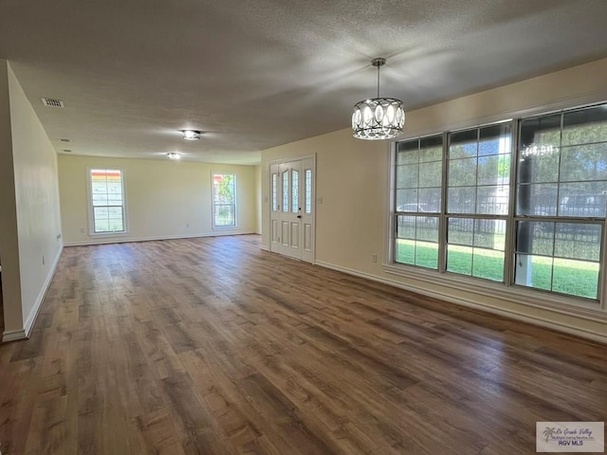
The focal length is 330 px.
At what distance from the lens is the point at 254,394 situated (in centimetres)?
209

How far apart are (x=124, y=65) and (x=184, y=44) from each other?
0.75 m

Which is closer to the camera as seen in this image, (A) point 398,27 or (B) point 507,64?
(A) point 398,27

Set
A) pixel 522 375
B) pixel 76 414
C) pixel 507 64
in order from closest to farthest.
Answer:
pixel 76 414, pixel 522 375, pixel 507 64

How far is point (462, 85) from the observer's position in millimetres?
3342

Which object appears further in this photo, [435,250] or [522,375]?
[435,250]

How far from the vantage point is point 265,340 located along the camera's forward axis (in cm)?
287

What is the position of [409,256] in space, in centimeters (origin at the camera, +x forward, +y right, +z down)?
(458, 147, 40)

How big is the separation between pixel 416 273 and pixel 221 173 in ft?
24.6

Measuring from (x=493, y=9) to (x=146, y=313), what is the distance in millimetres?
3943

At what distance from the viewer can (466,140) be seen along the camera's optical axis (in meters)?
3.83

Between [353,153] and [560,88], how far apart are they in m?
2.68

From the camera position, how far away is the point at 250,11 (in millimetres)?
2021

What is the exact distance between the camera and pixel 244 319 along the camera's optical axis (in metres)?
3.35

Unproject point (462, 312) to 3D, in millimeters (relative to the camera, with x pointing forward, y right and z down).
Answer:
(3619, 1750, 935)

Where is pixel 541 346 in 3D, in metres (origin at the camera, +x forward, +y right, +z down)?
(2.78, 2.01, 1.01)

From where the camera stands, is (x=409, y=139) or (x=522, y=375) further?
(x=409, y=139)

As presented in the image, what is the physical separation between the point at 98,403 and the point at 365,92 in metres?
3.51

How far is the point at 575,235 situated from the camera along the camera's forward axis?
10.0 ft

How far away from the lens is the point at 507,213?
11.4ft

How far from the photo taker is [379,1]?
1.93m

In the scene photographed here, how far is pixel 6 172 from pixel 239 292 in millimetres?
2625

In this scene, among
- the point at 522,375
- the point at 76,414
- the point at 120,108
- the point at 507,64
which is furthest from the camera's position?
the point at 120,108
